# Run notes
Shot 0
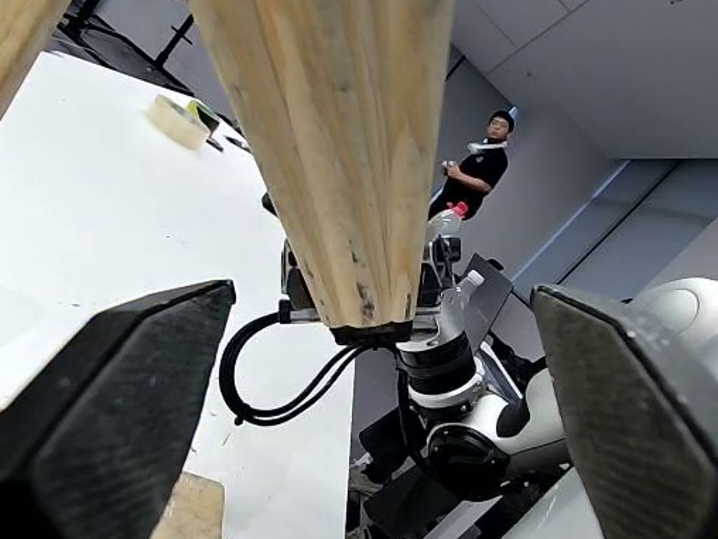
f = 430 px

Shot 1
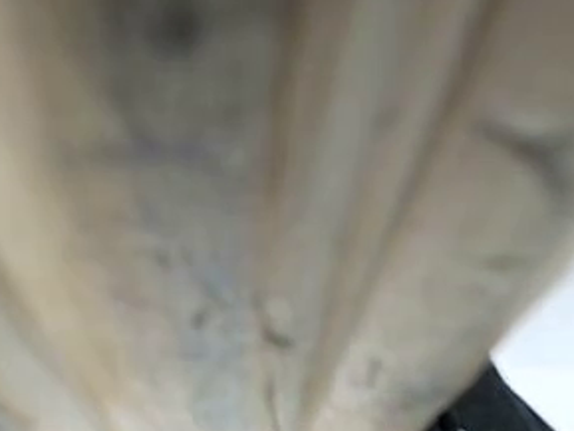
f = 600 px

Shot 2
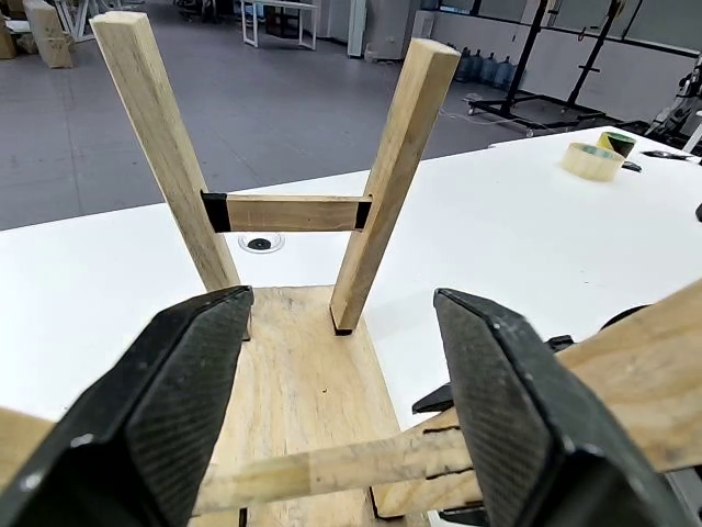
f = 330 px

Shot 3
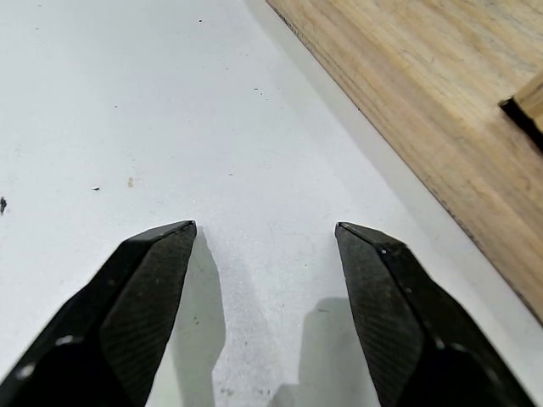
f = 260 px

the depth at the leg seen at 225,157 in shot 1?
Looks like 0.045 m.

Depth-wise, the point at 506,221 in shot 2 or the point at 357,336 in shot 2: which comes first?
The nearer one is the point at 357,336 in shot 2.

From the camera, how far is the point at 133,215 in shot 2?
About 0.424 m from the camera.

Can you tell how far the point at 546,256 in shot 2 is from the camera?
Approximately 0.480 m.

